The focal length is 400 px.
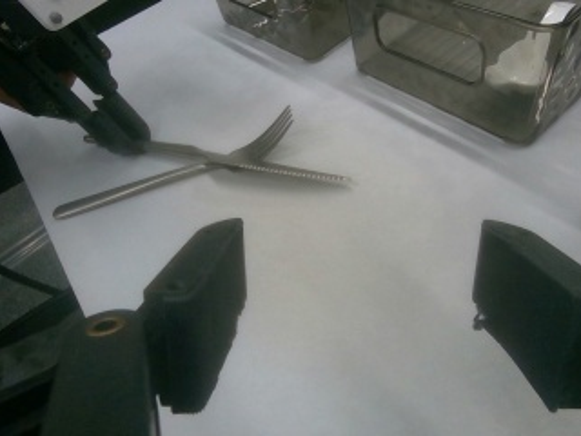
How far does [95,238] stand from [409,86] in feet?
0.787

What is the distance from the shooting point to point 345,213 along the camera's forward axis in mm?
233

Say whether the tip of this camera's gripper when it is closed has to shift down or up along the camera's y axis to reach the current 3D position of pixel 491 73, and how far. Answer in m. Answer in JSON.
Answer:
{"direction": "up", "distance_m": 0.085}

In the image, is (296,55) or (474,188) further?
(296,55)

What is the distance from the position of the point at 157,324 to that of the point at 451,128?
9.26 inches

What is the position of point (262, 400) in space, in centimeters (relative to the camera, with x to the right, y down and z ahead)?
(-1.3, 8.4, 18.3)

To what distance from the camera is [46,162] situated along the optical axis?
13.73 inches

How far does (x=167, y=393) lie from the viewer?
0.071 metres

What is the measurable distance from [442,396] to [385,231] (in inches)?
3.51

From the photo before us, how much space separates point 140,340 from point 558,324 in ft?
0.233

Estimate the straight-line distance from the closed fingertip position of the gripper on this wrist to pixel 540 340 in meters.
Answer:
0.052

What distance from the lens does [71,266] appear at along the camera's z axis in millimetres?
270

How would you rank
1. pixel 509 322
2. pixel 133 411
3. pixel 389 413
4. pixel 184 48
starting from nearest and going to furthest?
pixel 133 411 < pixel 509 322 < pixel 389 413 < pixel 184 48

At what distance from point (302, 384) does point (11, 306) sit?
1265mm

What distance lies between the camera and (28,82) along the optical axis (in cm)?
26.2

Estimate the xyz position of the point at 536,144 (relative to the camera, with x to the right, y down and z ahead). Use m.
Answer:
(0.148, -0.044, 0.224)

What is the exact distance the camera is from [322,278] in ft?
0.695

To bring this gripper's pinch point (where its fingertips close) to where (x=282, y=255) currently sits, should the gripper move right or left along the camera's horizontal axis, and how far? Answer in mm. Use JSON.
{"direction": "left", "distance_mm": 23}

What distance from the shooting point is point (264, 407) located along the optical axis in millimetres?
181

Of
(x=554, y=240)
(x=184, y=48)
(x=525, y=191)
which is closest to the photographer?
(x=554, y=240)

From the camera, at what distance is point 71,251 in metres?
0.278

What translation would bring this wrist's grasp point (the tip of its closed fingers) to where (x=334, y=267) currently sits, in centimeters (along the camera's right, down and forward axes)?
(0.6, 2.1, 10.2)

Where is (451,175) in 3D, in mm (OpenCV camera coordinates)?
(96, -26, 228)

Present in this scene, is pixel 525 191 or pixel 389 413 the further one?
pixel 525 191

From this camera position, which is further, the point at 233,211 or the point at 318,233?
the point at 233,211

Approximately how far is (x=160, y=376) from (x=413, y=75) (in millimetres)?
249

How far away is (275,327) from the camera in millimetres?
203
